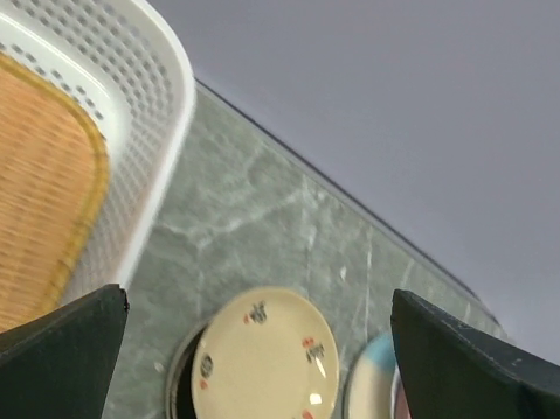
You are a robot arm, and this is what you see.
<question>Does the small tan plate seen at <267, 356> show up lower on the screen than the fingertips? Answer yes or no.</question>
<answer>Yes.</answer>
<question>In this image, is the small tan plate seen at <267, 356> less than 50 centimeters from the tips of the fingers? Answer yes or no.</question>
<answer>Yes.</answer>
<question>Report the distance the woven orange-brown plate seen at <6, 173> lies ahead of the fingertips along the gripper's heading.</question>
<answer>Around 14.5 centimeters.</answer>
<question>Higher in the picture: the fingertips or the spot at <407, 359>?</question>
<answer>The fingertips.</answer>
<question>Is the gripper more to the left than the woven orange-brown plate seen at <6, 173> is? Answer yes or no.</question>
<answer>No.</answer>
